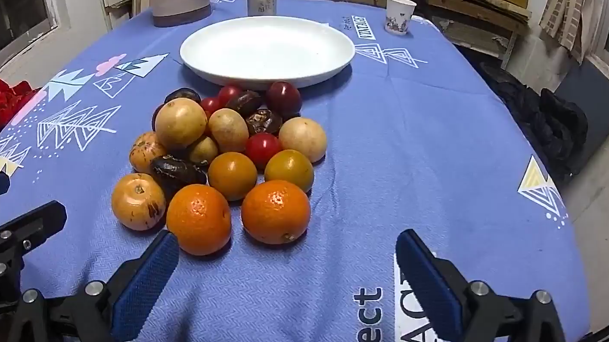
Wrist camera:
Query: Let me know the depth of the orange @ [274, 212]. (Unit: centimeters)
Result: The orange @ [274, 212] sits about 16.1 cm away.
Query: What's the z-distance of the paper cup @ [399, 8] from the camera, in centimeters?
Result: I'd estimate 48.1 cm.
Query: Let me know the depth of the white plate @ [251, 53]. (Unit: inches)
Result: The depth is 15.6 in.
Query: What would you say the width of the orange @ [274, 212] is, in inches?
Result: About 1.8 in.
